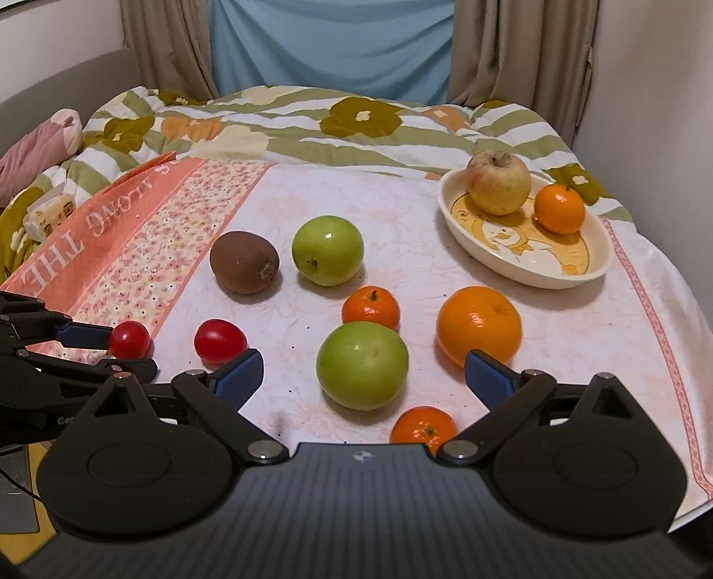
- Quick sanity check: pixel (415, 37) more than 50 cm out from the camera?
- yes
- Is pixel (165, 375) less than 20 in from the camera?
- yes
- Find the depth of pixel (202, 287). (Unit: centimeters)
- 25.8 cm
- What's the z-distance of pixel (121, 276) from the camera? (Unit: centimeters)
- 25.9 cm
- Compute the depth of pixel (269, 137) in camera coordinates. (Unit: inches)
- 34.8 in
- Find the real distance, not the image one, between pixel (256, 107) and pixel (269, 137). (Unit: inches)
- 13.5 in
